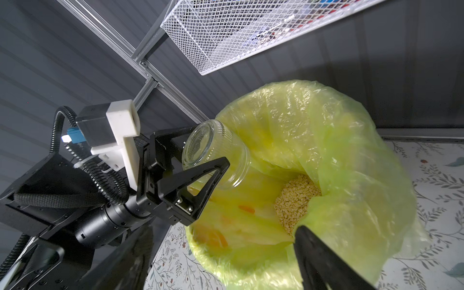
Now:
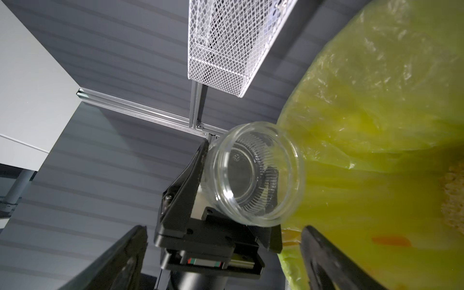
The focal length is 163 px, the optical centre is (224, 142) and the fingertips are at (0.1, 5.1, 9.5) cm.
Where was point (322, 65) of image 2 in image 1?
[264, 94]
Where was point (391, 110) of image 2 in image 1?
[280, 143]
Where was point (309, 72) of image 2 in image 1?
[255, 93]
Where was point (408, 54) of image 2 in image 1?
[299, 120]
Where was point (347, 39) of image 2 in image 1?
[281, 91]
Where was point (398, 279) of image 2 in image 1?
[240, 227]
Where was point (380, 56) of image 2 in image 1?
[289, 112]
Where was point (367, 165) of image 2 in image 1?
[257, 165]
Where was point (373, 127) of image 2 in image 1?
[269, 145]
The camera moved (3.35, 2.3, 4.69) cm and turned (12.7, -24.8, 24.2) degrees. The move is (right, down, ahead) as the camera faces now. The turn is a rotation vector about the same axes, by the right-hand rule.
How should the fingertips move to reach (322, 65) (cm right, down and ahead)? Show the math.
Same point in image 1: (264, 94)
Lens distortion: small
Without the rotation = (264, 94) rotated by (-12.7, 24.8, -24.2) degrees = (325, 96)
Shift in y = 96 - 65 = 31 px
Pixels from centre = 96 - 142 = -46 px
Depth = (focal length × move down - pixels from centre × move ahead) / shift = (163 × 2.3 - (-46) × 4.69) / 31 = (374.9 - (-215.74)) / 31 = 590.64 / 31 = 19.1 cm
Right of the camera ≈ 11.6 cm
Down from the camera ≈ -8.5 cm
Offset = (right, down, depth) - fingertips = (11.6, -8.5, 19.1) - (0.1, 5.1, 9.5) = (11.5, -13.6, 9.6) cm
Would the fingertips close on that exact spot? no
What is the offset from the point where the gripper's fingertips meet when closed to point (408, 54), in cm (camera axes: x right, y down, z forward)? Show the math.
Same point in image 1: (299, 120)
Lens distortion: small, but non-square pixels can throw off triangulation
Depth ≈ 14.1 cm
Right of the camera ≈ 15.9 cm
Down from the camera ≈ -7.1 cm
Offset = (right, down, depth) - fingertips = (15.9, -7.1, 14.1) - (0.1, 5.1, 9.5) = (15.8, -12.2, 4.6) cm
Would the fingertips close on that exact spot? no
